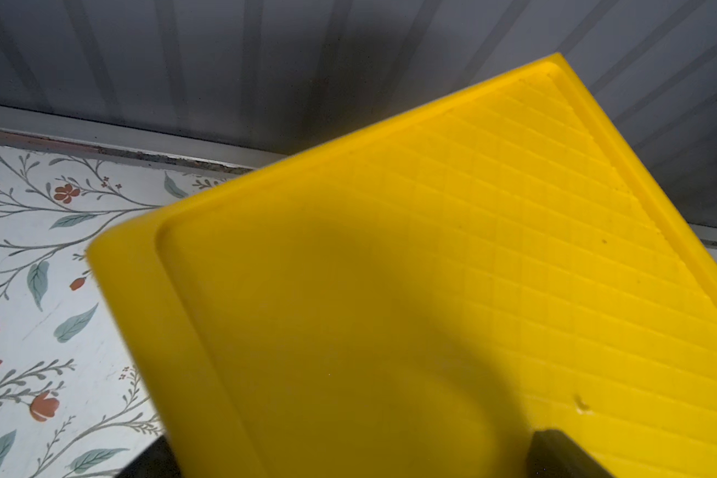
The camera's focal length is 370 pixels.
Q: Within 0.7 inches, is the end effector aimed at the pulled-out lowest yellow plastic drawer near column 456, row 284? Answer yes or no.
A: no
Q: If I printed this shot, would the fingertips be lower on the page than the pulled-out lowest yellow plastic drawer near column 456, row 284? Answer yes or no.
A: yes
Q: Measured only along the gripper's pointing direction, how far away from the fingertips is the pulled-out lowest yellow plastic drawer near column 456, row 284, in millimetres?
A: 27 millimetres
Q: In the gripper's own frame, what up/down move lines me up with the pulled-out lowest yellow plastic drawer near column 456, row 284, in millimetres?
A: up by 30 millimetres
